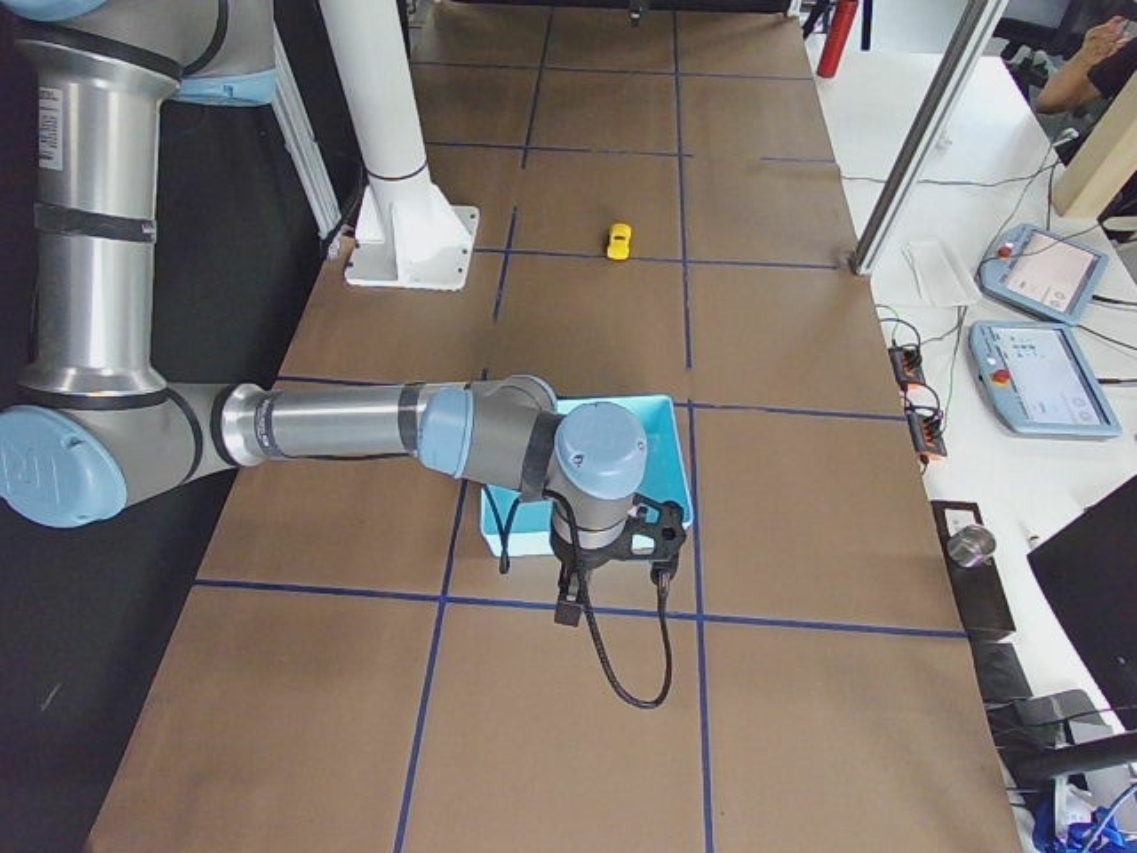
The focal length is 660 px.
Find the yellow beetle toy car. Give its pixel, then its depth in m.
(620, 233), 1.464 m
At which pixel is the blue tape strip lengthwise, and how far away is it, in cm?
(681, 151), 170.8 cm
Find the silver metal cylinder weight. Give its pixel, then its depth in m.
(970, 546), 1.086 m
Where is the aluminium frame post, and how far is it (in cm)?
(976, 27), 101.6 cm
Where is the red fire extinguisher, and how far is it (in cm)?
(839, 31), 201.1 cm
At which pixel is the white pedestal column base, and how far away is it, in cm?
(407, 230), 137.1 cm
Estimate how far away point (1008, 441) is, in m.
1.312
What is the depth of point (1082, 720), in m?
0.997
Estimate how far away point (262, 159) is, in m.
1.330
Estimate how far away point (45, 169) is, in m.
0.547
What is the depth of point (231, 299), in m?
1.271
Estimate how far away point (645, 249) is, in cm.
149.4
